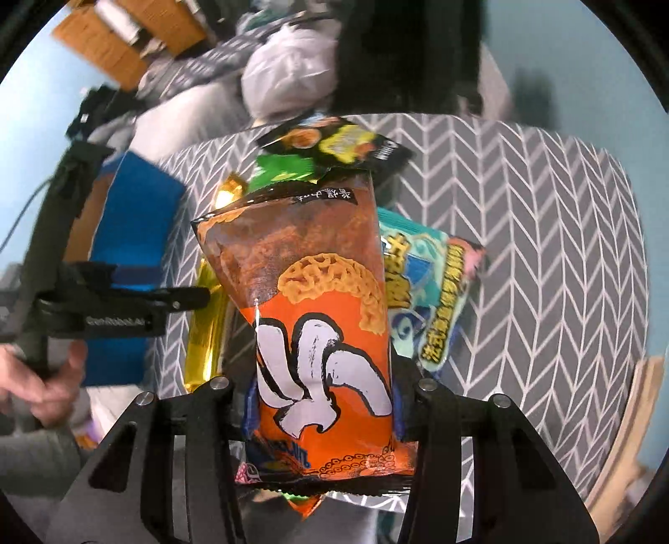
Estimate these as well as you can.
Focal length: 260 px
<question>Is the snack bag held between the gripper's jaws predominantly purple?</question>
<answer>No, the held snack bag is predominantly orange.</answer>
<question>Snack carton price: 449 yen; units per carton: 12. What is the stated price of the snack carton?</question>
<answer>The stated price of the snack carton is 449 yen.</answer>
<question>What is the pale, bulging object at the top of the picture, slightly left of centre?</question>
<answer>A white plastic bag</answer>
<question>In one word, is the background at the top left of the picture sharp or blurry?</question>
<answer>Blurry</answer>
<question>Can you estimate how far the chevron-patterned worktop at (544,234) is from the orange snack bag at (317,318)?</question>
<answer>About 0.221 metres apart.</answer>
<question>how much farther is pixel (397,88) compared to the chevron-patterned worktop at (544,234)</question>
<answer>I'd say 0.203 metres.</answer>
